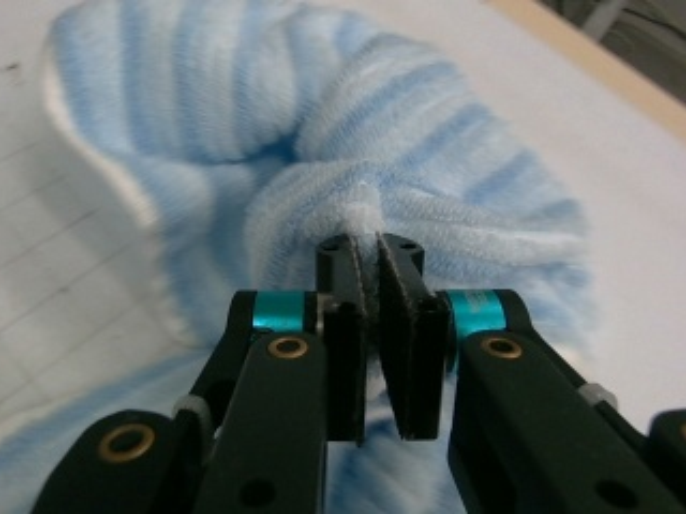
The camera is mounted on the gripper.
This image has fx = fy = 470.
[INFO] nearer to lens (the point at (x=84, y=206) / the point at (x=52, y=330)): the point at (x=52, y=330)
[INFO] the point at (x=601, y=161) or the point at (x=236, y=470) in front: the point at (x=236, y=470)
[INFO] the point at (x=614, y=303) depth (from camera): 206 mm
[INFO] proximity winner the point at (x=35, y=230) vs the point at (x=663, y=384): the point at (x=35, y=230)
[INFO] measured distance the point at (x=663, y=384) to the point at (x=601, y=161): 114 mm
